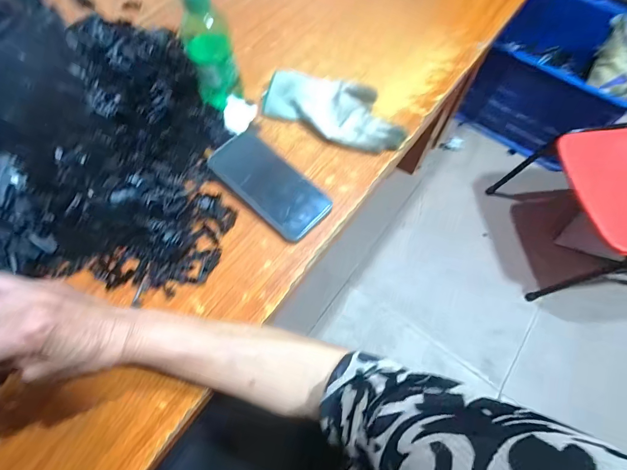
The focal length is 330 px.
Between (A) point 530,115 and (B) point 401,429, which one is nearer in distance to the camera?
(B) point 401,429

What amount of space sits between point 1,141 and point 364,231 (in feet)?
2.89

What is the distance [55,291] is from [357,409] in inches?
10.46

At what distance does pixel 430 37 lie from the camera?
0.58m

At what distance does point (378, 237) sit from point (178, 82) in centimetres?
76.8

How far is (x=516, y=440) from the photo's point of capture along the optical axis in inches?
5.98

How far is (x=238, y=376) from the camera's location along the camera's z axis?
0.31m

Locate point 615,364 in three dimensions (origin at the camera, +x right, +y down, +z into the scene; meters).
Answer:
(0.982, 0.422, 1.081)

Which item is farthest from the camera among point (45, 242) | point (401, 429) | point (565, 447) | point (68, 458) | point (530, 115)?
point (530, 115)

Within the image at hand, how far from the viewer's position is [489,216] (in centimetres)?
117.3

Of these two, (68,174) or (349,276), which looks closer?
(68,174)

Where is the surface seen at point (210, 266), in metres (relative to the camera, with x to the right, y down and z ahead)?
(-0.123, 0.038, 0.397)

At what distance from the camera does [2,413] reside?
1.110 ft

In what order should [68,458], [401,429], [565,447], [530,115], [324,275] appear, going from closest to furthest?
[565,447], [401,429], [68,458], [324,275], [530,115]

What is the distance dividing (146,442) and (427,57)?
2.156 ft

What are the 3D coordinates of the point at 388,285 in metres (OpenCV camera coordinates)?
(0.235, 0.159, 1.048)

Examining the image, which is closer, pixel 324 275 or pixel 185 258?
pixel 185 258

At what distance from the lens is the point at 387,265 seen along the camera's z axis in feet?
3.50

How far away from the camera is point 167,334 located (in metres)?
0.30

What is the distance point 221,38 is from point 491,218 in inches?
42.01

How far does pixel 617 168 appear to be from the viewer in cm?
89.2

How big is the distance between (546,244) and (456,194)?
1.079 feet

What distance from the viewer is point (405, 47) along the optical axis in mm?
571
